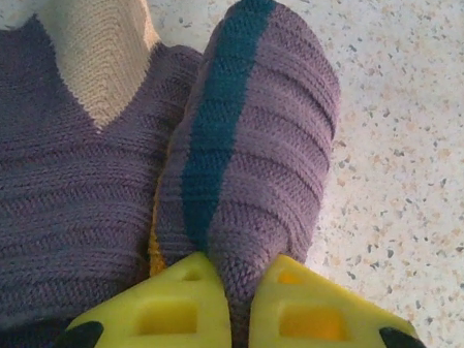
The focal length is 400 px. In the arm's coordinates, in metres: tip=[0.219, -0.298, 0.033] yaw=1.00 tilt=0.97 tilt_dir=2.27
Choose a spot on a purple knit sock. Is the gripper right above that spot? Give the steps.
Purple knit sock: at (244, 177)
Spot straight below the gripper: (205, 288)
Gap right in the image ~ -0.007 m (measured in the arm's xy plane; from this camera angle, the point appears right of the landing spot)
Gap up in the image ~ 0.020 m
Image right, in the arm's axes = (cos(yaw), sin(yaw)) = (cos(1.00), sin(1.00)) = (0.540, 0.841)
Image up, in the arm's axes = (-sin(yaw), cos(yaw)) = (-0.841, 0.540)
Move = gap right * image right + gap up * image up = -0.007 * (0.540, 0.841) + 0.020 * (-0.841, 0.540) = (-0.021, 0.005) m
Target = tip + move = (0.219, -0.298) + (-0.021, 0.005) = (0.198, -0.293) m
Distance to move = sqrt((-0.021)**2 + 0.005**2) = 0.022 m
Lined up (within 0.02 m)? 0.022 >= 0.02, so no
